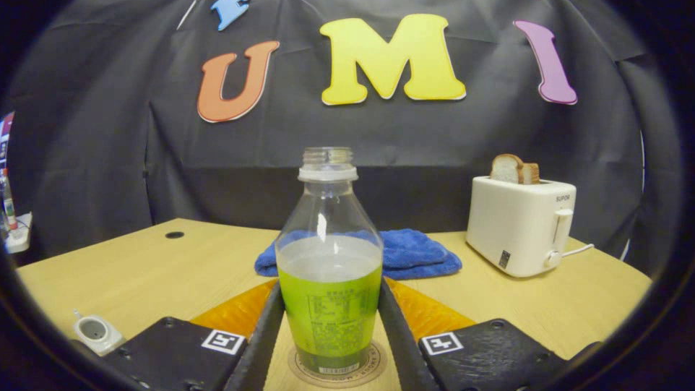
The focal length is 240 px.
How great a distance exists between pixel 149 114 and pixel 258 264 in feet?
3.395

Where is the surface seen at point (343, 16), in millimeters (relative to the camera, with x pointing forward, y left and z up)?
(515, 2, 628)

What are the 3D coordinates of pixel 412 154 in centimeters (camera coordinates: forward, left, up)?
(52.6, -15.4, 10.8)

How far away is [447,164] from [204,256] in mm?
600

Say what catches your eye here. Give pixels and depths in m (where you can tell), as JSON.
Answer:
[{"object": "white toaster", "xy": [521, 225], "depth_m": 0.275}, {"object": "round coaster", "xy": [369, 366]}, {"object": "folded blue towel", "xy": [413, 251], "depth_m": 0.382}, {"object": "small white teapot", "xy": [97, 332]}, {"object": "clear water bottle", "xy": [329, 291]}]

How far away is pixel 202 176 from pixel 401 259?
0.726m

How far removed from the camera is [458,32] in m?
0.430

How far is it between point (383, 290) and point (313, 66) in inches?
26.13

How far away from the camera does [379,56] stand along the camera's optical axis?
51.1 centimetres

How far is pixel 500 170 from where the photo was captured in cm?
38.3

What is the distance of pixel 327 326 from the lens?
0.376ft

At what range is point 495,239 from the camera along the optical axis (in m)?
0.346

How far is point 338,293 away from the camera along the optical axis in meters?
0.109

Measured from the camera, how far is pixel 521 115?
421 mm

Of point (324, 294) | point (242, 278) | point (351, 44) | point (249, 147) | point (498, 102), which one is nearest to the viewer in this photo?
point (324, 294)

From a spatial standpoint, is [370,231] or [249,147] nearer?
[370,231]

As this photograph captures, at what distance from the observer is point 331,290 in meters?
0.108

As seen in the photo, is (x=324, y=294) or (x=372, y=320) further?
(x=372, y=320)
